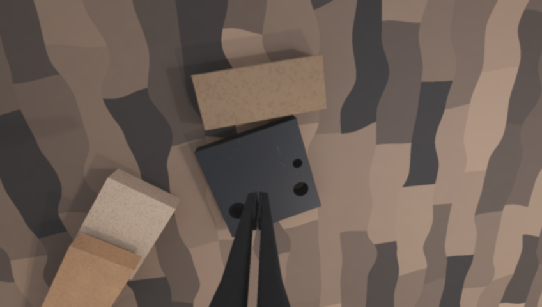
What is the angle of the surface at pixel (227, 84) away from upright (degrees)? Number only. 90
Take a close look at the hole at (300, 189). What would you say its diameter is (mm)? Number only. 17
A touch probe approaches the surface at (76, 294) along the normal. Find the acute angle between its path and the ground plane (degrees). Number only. 80
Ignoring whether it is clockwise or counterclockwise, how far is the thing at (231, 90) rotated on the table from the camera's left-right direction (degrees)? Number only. 9
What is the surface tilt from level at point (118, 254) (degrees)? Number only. 80
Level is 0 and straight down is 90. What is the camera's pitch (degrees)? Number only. 71
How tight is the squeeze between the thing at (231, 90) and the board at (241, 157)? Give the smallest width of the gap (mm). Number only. 5
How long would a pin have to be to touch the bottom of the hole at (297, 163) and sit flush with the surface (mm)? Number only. 13
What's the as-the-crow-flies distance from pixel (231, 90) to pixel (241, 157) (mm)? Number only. 67
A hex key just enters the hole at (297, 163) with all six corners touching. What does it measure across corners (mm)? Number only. 10
